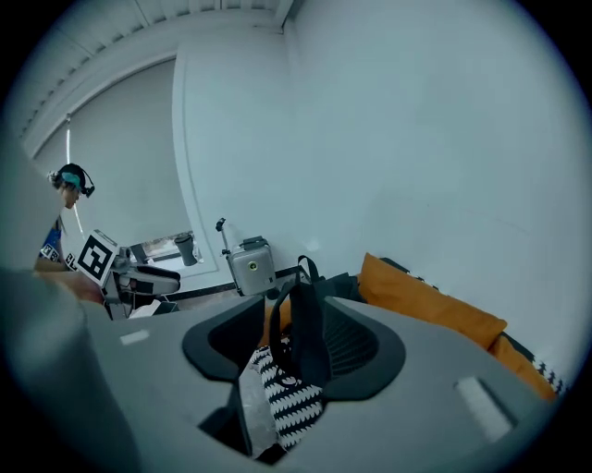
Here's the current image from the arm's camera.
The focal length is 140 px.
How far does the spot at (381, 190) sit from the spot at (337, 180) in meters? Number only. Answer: 0.344
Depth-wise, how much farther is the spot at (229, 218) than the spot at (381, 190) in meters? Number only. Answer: 0.598
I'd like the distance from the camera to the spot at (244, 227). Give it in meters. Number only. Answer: 1.239
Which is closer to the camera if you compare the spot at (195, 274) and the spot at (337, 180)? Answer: spot at (337, 180)
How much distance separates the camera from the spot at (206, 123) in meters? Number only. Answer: 0.843
